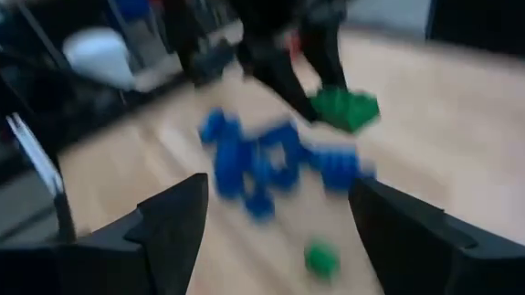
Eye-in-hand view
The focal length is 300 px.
Robot, is the blue block at column 211, row 129 under 0.2 m from your finger tips?
(A) Yes
(B) No
(B) No
